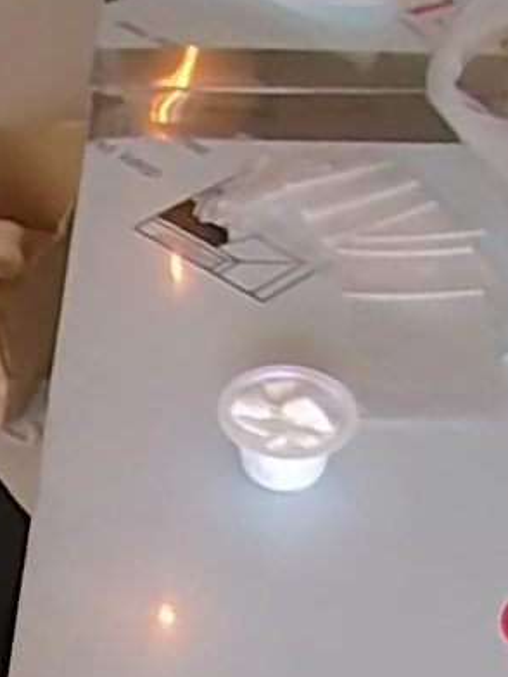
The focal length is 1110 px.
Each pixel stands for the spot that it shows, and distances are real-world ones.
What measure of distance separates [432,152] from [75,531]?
32.1 centimetres

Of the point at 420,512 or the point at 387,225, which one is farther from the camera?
the point at 387,225

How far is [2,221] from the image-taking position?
4.317 feet

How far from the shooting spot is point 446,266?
55.6 cm

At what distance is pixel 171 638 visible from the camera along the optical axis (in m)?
0.383

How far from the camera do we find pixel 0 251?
129.3cm

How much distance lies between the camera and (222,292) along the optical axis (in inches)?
21.75

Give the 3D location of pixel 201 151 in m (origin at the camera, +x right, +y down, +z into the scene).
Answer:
(-0.030, -0.105, 0.651)

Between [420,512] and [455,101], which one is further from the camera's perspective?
[455,101]

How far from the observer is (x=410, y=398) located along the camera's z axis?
0.493m

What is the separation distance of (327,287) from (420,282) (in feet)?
0.151

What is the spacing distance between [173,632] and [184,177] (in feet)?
1.020

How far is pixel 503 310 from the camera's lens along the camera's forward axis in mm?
536

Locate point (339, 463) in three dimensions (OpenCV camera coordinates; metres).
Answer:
(0.035, 0.052, 0.451)

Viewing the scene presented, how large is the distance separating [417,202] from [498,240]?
5.1 centimetres

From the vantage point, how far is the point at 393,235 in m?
0.575

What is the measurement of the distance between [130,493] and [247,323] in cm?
12.4

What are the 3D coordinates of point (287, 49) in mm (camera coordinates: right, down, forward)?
(23, -192, 777)

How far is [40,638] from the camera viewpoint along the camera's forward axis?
0.380 metres

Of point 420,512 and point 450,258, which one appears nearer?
point 420,512

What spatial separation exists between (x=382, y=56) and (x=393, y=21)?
0.038m
